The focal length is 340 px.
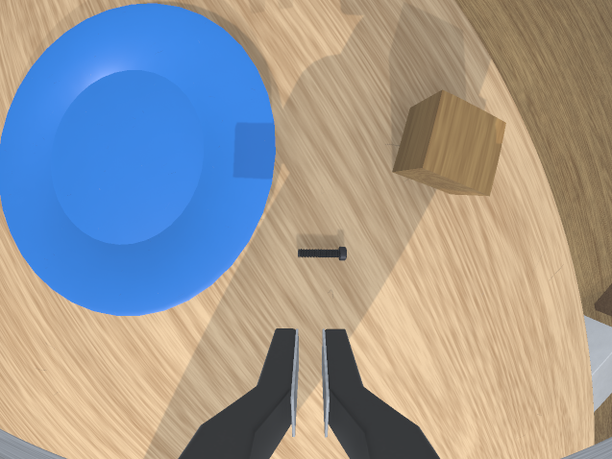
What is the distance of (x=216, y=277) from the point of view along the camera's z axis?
170mm

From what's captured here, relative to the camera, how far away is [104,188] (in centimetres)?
16.9

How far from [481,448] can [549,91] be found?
1570 mm

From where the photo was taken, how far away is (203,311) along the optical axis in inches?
7.36

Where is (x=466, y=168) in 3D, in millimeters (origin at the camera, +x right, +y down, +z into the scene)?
(78, -30, 151)

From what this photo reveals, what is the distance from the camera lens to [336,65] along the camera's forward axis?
0.179m

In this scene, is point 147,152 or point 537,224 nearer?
point 147,152

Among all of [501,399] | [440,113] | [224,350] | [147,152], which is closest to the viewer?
[440,113]

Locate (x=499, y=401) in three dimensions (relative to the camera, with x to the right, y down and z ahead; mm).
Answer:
(156, 140, 220)

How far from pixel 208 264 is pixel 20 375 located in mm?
193

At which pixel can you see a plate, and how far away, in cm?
(136, 158), 17.0 cm

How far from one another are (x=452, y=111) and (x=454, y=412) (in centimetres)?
21.2

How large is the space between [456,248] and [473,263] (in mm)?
17

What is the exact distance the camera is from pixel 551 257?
0.209 metres

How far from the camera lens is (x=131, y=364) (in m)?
0.186

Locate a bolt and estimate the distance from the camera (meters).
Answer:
(324, 253), 0.184 meters

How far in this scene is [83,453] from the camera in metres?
0.190

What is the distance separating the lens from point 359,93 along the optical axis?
0.182 metres

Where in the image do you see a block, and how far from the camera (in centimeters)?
[451, 146], 14.9 centimeters
